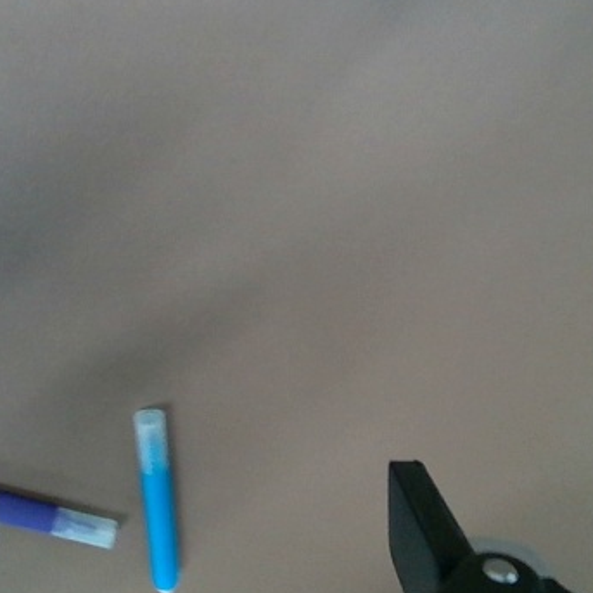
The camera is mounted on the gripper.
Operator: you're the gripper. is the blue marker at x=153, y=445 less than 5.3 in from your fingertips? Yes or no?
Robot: no
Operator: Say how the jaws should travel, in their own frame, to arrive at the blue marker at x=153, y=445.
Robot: 1.3 in left, 3.1 in down, 7.5 in forward
